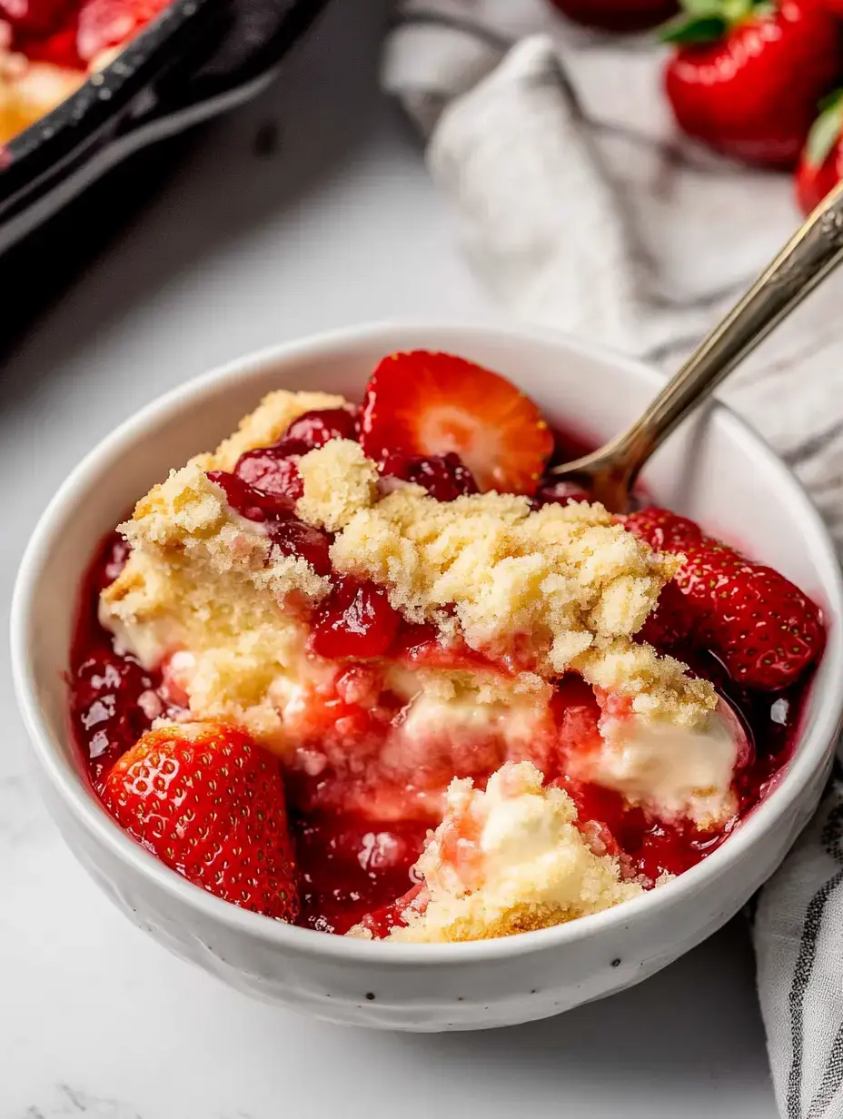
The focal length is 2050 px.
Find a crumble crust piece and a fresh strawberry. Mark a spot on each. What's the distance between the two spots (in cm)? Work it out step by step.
Crumble crust piece: at (509, 863), depth ≈ 29.8 cm
Fresh strawberry: at (208, 813), depth ≈ 30.1 cm
Gap across the image ≈ 4.4 cm
Depth gap = 30.1 - 29.8 = 0.3 cm
Total distance = √(gap across the image² + depth gap²) = √(4.4² + 0.3²) = 4.4 cm
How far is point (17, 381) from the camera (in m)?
0.423
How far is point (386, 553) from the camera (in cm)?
31.1
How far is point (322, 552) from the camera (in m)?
0.316
